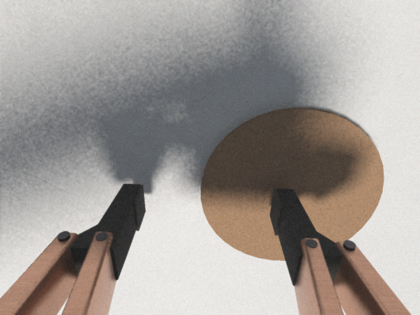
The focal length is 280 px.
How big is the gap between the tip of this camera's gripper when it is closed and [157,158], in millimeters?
37

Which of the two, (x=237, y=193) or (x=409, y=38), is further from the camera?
(x=237, y=193)

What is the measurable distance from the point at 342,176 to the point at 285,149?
37 mm

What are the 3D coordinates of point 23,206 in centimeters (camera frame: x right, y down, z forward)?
(-11.7, 3.1, 17.6)

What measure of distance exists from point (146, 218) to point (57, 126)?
0.074 meters

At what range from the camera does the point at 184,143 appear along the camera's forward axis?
152 mm

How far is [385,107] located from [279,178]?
6.3 centimetres

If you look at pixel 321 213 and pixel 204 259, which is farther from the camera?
pixel 204 259

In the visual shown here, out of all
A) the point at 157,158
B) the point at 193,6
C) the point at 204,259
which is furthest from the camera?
the point at 204,259

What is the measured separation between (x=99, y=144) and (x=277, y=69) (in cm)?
10.1

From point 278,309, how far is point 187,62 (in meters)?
0.189

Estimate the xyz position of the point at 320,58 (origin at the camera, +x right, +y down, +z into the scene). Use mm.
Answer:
(51, -46, 130)

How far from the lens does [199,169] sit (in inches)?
6.25

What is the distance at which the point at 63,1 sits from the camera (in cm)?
12.3

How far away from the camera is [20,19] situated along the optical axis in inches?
4.98

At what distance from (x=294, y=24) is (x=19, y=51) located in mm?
129

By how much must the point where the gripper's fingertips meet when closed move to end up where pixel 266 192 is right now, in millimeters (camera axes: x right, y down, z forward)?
(33, -3, 6)

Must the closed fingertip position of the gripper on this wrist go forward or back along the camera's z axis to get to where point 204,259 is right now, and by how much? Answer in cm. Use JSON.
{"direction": "forward", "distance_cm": 3.7}

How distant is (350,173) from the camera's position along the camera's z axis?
0.152 metres

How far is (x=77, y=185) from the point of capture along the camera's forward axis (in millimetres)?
167

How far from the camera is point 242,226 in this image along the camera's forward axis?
171 millimetres

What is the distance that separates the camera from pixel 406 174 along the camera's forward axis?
15.6 centimetres

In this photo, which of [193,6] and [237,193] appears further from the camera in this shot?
[237,193]

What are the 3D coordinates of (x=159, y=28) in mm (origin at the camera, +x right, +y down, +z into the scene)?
(-23, -58, 126)

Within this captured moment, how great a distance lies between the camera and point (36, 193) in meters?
0.171

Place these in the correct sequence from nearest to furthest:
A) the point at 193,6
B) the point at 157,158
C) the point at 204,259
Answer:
the point at 193,6
the point at 157,158
the point at 204,259

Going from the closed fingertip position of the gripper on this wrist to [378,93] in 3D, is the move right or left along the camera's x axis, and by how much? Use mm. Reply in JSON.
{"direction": "right", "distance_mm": 83}
